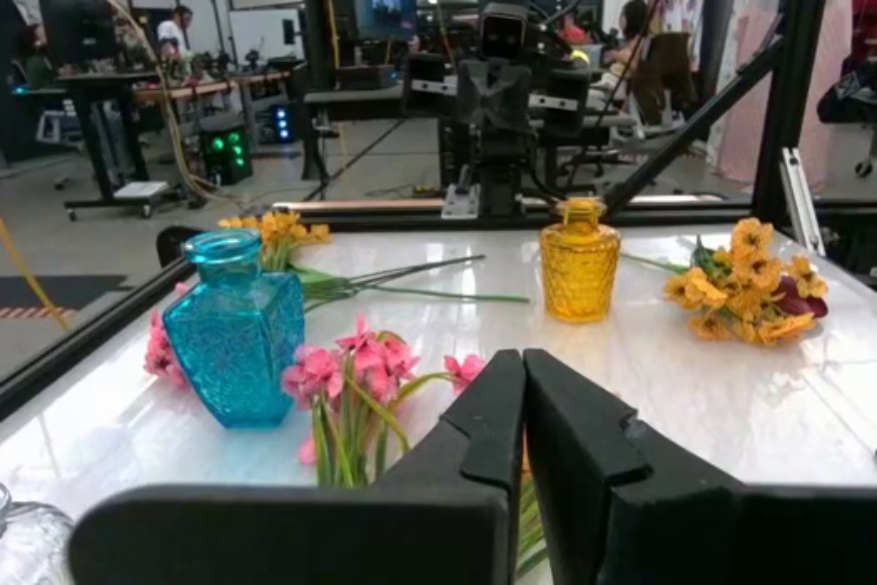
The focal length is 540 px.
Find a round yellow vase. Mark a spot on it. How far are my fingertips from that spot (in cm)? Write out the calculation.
Where the fingertips would meet: at (522, 384), depth ≈ 11.0 cm
Round yellow vase: at (580, 243), depth ≈ 45.8 cm
Ahead = object depth - fingertip depth = 45.8 - 11.0 = 34.8 cm
Right of the fingertips ≈ 8.2 cm
Down from the fingertips ≈ -5.8 cm
Straight-line distance = √(ahead² + right² + down²) = √(34.8² + 8.2² + (-5.8)²) = 36.2 cm
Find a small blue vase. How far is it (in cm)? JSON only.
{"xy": [236, 323], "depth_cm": 32.1}
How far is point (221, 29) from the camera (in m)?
4.85
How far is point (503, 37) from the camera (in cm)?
54.6
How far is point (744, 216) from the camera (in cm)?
73.0
